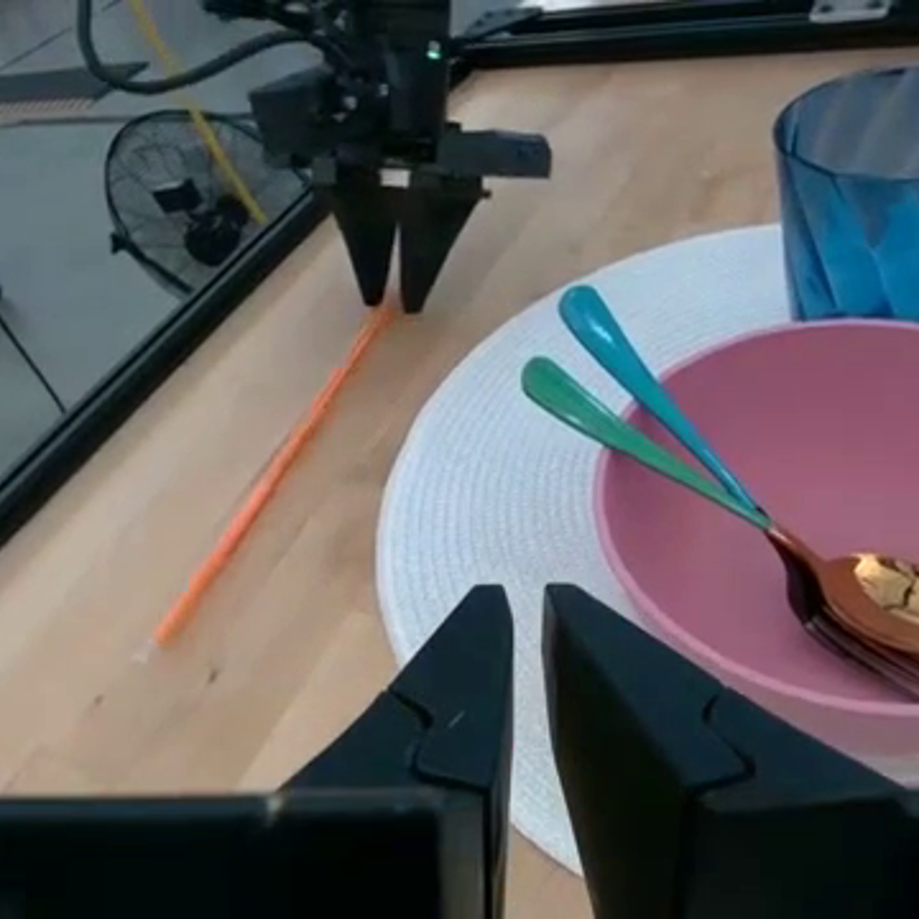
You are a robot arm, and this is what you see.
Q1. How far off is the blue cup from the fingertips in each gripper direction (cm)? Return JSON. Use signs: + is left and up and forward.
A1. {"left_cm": -17.1, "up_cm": 6.5, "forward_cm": 24.5}

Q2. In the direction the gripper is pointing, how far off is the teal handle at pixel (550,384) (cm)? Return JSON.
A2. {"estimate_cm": 16.1}

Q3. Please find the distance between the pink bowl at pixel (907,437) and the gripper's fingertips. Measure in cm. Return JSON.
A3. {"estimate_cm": 22.7}

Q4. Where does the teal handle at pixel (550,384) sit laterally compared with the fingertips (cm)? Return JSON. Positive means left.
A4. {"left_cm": -2.4}

